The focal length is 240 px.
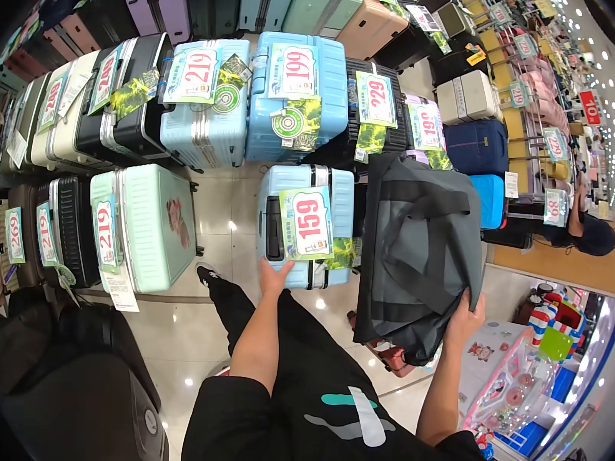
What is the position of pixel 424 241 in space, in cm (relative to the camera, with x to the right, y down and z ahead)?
(25.6, 2.4, 47.3)

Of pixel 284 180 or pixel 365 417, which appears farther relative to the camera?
pixel 284 180

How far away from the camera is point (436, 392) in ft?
1.100

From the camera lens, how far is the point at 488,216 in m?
1.118

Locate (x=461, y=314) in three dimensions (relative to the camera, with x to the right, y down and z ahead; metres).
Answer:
(0.303, 0.166, 0.374)

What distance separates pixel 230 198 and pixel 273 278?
27.49 inches

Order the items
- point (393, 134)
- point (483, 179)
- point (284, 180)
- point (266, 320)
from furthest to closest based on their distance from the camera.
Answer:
1. point (483, 179)
2. point (393, 134)
3. point (284, 180)
4. point (266, 320)

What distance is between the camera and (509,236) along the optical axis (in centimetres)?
139.0

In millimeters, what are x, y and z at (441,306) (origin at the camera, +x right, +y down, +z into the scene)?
(282, 161, 424)

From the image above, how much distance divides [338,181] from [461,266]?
0.439 meters

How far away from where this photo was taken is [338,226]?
723 mm

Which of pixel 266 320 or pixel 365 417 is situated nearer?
pixel 365 417

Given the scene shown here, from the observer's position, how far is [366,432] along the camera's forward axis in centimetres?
23.6

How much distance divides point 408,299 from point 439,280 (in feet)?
0.271

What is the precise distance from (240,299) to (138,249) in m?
0.547

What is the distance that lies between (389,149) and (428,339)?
62.9 centimetres

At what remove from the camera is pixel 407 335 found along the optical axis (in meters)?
0.505

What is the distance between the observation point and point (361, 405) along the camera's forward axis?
1.008 feet

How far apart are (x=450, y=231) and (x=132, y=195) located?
808 mm

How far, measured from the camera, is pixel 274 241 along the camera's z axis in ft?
2.223

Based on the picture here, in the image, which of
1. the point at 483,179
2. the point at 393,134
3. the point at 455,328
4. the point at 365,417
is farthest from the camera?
the point at 483,179

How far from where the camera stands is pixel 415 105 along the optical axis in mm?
803
